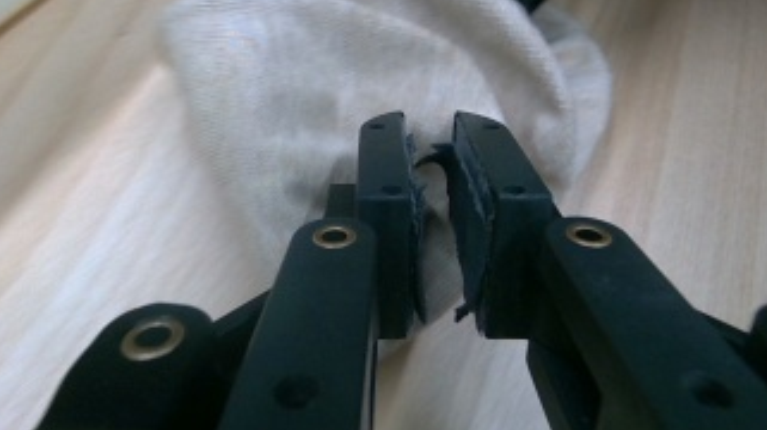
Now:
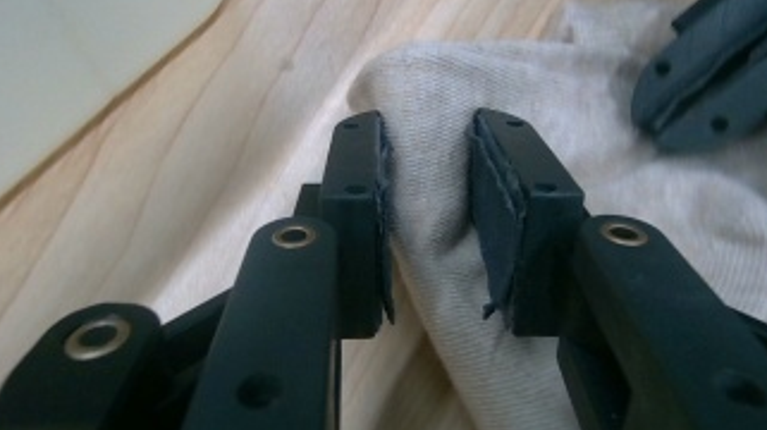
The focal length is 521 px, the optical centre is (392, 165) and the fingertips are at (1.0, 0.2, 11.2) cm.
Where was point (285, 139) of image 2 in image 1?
[121, 94]
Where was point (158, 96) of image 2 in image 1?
out of view
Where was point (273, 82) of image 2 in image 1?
[111, 46]
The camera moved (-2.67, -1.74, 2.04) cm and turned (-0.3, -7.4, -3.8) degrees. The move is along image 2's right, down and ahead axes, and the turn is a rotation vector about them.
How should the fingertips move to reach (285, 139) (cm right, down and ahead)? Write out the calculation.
Same point in image 1: (121, 94)
Lens distortion: small
Without the rotation = (121, 94) rotated by (0.3, 7.4, 3.8) degrees = (206, 80)
Parallax in x = 206 − 285 = -79 px
Pixels from centre = 206 − 392 = -186 px
Depth = (focal length × move right − pixels from centre × move ahead) ÷ parallax = (521 × (-2.67) − (-186) × 2.04) ÷ (-79) = (-1391.07 − (-379.44)) ÷ (-79) = -1011.63 ÷ (-79) = 12.8 cm
Right of the camera = (x − centre x) × depth ÷ focal length = (285 − 392) × 12.8 ÷ 521 = -2.6 cm
Down from the camera = (y − centre y) × depth ÷ focal length = (139 − 165) × 12.8 ÷ 521 = -0.6 cm
From the fingertips = (right, down, depth) − fingertips = (-2.6, -0.6, 12.8) − (1.0, 0.2, 11.2) = (-3.6, -0.8, 1.6) cm
Would closing now pinch that exact spot? no
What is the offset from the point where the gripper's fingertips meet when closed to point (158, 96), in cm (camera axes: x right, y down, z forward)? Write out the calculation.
Same point in image 1: out of view, so can't triangulate
Estimated depth ≈ 12.9 cm
Right of the camera = (x − centre x) × depth ÷ focal length = (158 − 392) × 12.9 ÷ 521 = -5.8 cm
Down from the camera = (y − centre y) × depth ÷ focal length = (96 − 165) × 12.9 ÷ 521 = -1.7 cm
From the fingertips = (right, down, depth) − fingertips = (-5.8, -1.7, 12.9) − (1.0, 0.2, 11.2) = (-6.8, -1.9, 1.7) cm
Would closing now pinch that exact spot? no
